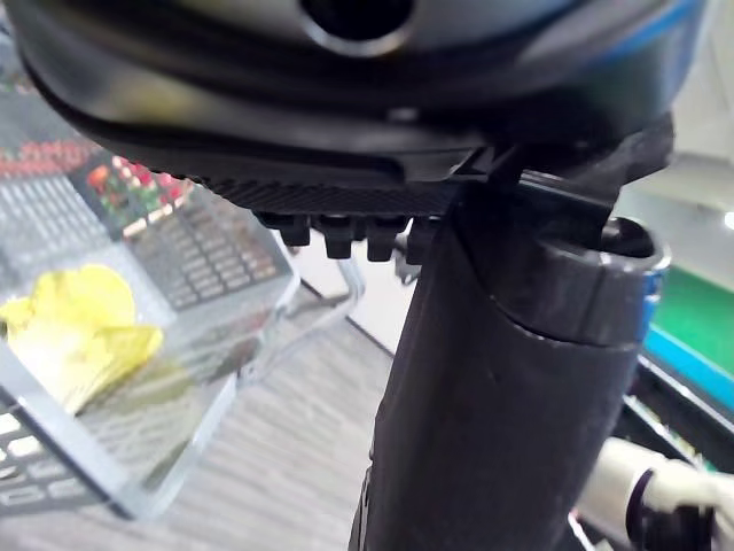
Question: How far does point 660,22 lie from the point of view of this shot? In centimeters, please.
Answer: 4.0cm

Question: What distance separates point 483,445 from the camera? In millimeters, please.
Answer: 58mm

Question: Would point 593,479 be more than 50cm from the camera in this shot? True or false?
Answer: False

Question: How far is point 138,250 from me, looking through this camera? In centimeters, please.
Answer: 41.1cm

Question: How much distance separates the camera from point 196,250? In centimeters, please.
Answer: 42.5cm

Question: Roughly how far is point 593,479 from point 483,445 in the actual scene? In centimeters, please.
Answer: 29.4cm

